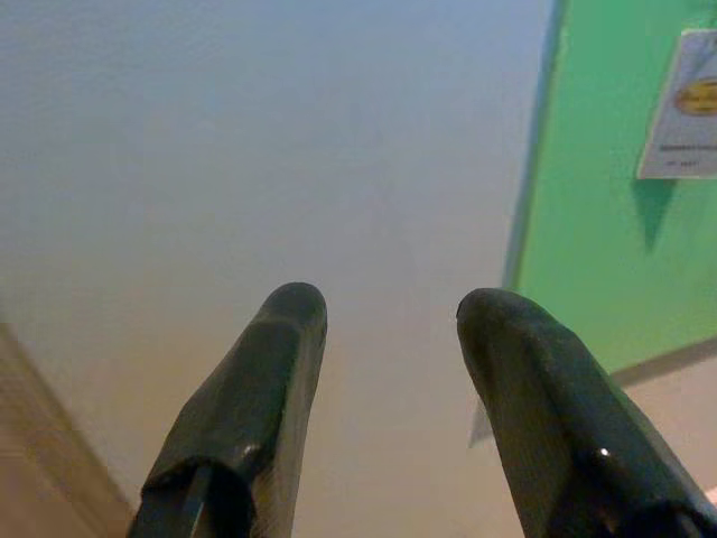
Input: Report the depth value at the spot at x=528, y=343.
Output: 72 mm
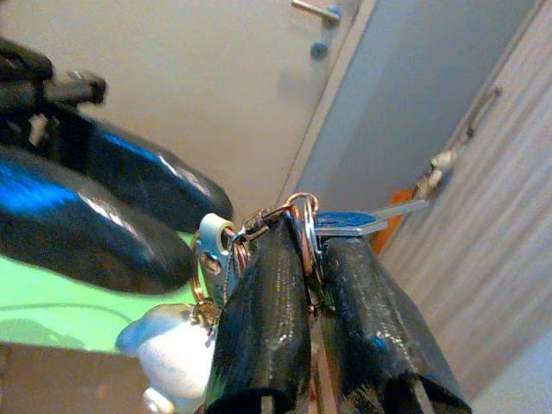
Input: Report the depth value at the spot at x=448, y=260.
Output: 690 mm
